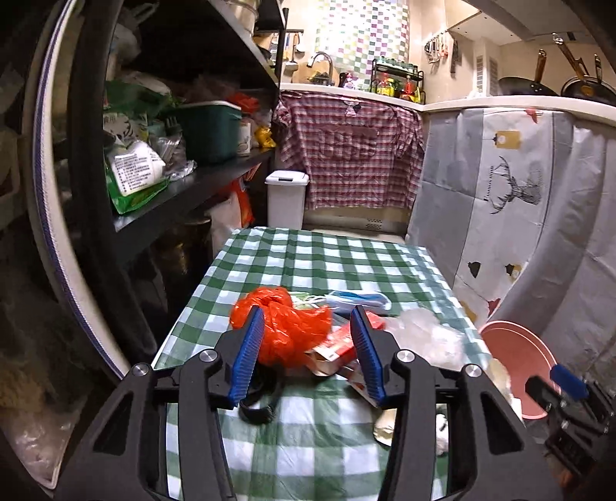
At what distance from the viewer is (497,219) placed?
0.559 m

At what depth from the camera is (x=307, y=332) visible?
0.210 metres

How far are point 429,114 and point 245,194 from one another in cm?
105.3

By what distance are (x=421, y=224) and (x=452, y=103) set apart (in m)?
0.638

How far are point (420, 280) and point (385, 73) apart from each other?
1696mm

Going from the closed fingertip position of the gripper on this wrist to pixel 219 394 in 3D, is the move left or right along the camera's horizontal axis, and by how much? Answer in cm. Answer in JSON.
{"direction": "left", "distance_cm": 2.8}

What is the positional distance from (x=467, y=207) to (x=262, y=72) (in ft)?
3.036

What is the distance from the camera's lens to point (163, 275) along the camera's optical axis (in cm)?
47.1

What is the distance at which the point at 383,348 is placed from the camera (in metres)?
0.083

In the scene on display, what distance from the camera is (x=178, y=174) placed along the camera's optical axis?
1.255 ft

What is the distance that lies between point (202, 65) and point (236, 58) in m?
0.135

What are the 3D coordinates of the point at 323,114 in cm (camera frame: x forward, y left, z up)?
(108.8, -7.8, 71.1)

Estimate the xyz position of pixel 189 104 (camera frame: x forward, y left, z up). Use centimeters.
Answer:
(43.2, 28.1, 34.7)

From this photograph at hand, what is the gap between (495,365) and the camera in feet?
0.776

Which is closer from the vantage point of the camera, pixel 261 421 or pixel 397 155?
pixel 261 421

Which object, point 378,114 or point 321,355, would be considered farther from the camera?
point 378,114

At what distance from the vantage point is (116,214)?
21.3cm

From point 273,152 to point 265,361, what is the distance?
3.795ft

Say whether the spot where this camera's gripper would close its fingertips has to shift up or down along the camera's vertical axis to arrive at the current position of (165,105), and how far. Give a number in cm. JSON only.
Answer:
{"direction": "up", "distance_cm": 28.3}

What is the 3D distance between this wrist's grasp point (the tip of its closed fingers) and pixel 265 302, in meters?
0.115

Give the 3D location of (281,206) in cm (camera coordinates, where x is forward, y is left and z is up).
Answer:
(110.2, 12.7, 20.9)

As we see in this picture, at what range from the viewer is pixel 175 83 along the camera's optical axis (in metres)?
0.633

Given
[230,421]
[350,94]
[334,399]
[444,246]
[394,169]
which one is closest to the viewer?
[230,421]

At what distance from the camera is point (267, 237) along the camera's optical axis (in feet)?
1.801

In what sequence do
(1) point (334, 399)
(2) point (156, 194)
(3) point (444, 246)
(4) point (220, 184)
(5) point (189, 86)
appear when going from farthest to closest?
(3) point (444, 246) → (5) point (189, 86) → (4) point (220, 184) → (2) point (156, 194) → (1) point (334, 399)

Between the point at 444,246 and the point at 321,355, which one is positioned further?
the point at 444,246

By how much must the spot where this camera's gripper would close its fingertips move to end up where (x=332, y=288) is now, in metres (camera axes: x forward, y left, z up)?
(0.266, -0.041, -0.029)
